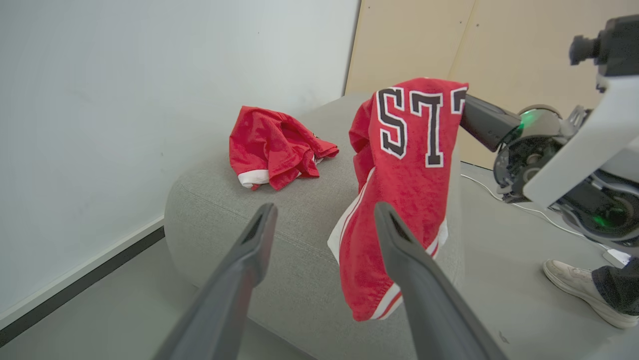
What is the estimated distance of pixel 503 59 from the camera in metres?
1.133

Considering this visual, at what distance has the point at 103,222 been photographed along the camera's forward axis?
564mm

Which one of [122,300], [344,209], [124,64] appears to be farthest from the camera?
[122,300]

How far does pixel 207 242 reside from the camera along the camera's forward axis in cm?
41.5

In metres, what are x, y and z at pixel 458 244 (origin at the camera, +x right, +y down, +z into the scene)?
(0.235, 0.093, 0.411)

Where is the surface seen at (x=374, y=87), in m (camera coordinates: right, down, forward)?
(0.314, -0.599, 1.406)

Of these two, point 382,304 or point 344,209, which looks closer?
point 382,304

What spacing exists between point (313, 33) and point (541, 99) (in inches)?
44.89

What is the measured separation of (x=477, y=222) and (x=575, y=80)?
84.0 cm

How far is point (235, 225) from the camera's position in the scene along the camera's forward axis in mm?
394

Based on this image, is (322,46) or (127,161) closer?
(127,161)

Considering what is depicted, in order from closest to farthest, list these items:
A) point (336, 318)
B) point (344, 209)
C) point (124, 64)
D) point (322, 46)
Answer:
point (336, 318) < point (344, 209) < point (124, 64) < point (322, 46)

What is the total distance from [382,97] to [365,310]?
18.3cm

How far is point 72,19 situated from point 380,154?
58.8 centimetres

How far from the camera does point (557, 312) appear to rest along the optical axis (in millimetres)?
665

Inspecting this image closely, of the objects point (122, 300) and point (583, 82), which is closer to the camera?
point (122, 300)

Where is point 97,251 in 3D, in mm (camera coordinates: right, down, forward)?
(-547, 149, 571)

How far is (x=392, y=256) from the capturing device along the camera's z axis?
0.085m

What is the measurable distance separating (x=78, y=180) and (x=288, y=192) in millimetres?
461

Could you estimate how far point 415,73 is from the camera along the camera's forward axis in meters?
1.290

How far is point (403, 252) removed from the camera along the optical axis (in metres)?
0.080

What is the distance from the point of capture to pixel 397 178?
7.42 inches

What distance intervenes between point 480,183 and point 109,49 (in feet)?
4.880
